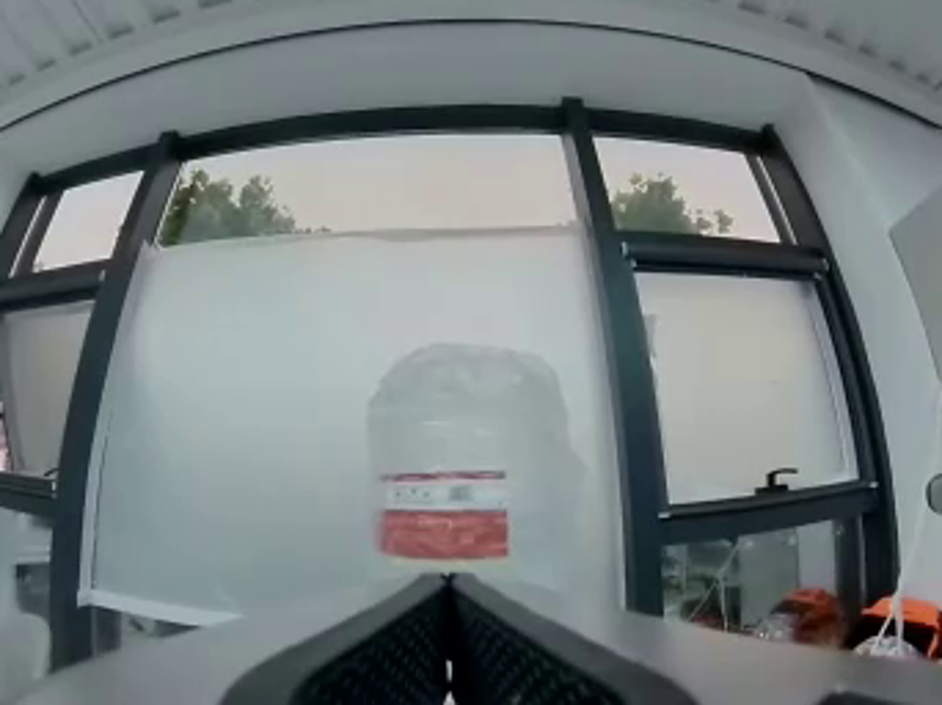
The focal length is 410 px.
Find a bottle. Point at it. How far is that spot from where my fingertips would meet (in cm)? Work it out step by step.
Where the fingertips would meet: pixel (469, 565), depth ≈ 11.0 cm
Bottle: pixel (450, 458), depth ≈ 46.8 cm
Ahead = object depth - fingertip depth = 46.8 - 11.0 = 35.8 cm
Right of the fingertips ≈ 0.2 cm
Down from the fingertips ≈ 4.3 cm
Total distance = √(ahead² + right² + down²) = √(35.8² + 0.2² + 4.3²) = 36.1 cm
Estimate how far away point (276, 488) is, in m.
1.09
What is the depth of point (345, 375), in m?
1.18
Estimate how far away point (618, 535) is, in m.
1.00
